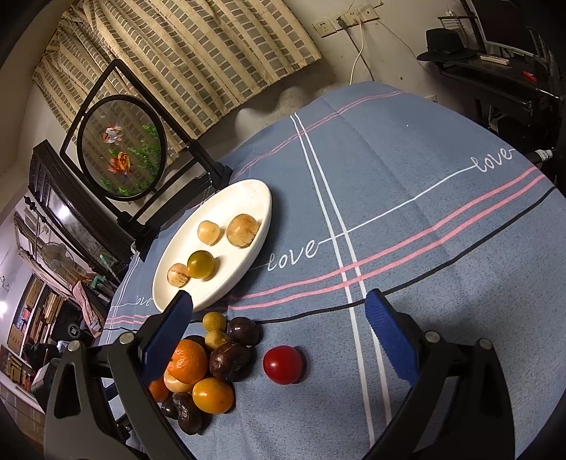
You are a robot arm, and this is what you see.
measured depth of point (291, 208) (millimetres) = 286
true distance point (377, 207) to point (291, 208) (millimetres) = 121
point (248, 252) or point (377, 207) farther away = point (248, 252)
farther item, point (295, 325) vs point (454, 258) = point (295, 325)
